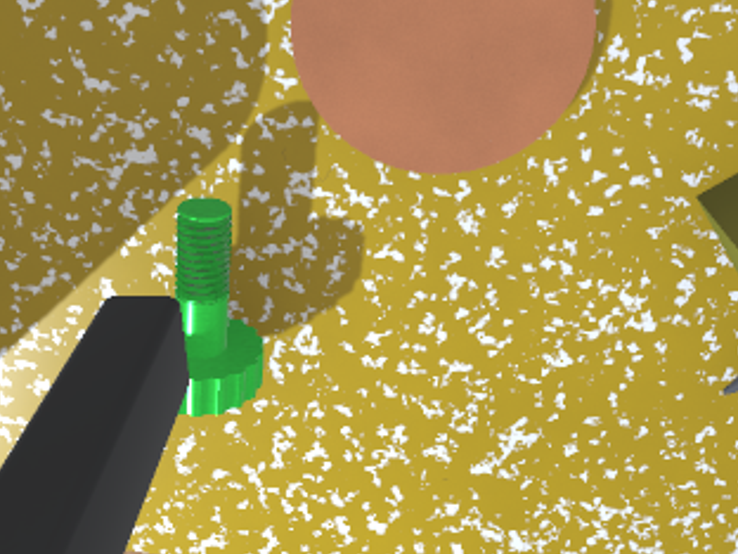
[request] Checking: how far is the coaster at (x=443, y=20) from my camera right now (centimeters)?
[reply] approx. 25.1 centimeters
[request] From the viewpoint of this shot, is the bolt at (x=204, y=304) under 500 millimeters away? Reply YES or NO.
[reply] YES
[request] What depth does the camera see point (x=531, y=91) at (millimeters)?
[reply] approx. 261 millimeters
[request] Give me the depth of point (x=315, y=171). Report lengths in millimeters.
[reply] approx. 277 millimeters
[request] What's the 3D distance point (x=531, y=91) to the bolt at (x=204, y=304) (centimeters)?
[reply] approx. 11.2 centimeters
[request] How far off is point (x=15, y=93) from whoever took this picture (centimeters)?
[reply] approx. 26.7 centimeters
